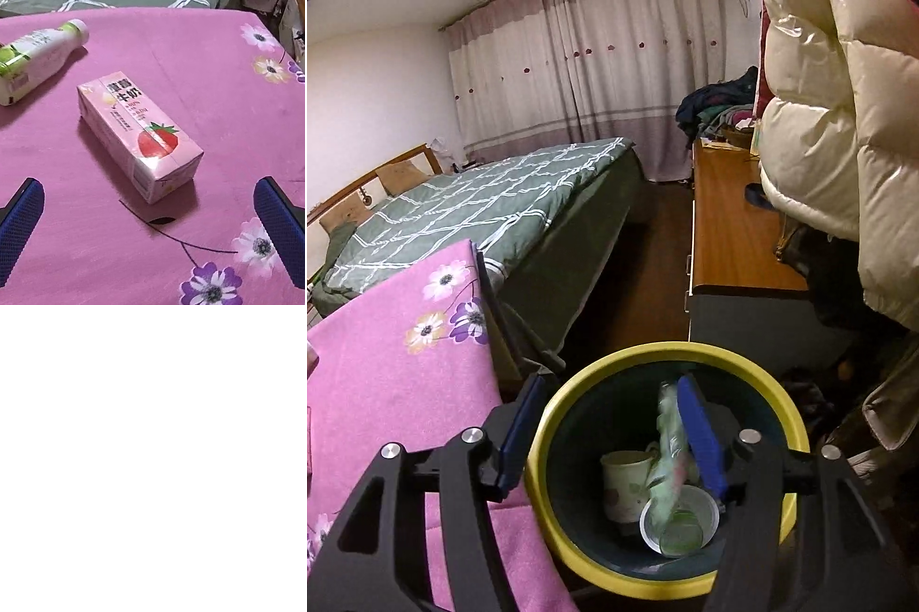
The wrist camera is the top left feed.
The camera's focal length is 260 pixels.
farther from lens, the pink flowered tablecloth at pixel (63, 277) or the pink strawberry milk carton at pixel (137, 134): The pink strawberry milk carton.
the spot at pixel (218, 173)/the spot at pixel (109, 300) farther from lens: The spot at pixel (218, 173).
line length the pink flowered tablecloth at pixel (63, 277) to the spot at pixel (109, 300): 3.6 cm.
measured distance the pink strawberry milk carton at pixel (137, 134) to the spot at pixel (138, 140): 0.6 cm.
